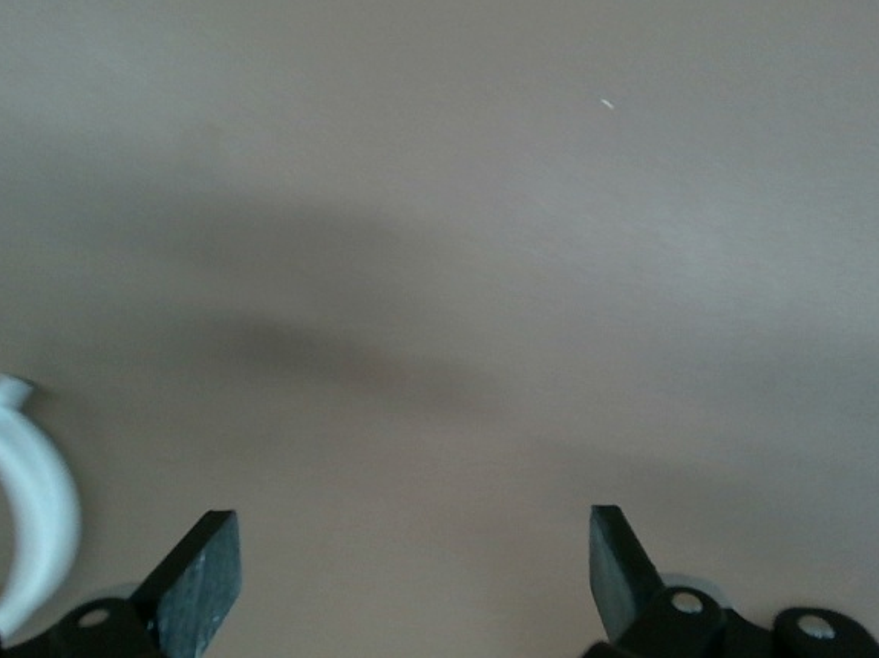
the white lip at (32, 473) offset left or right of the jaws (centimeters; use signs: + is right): -23
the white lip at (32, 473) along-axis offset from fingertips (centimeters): 16
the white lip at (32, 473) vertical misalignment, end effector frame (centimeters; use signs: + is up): -5
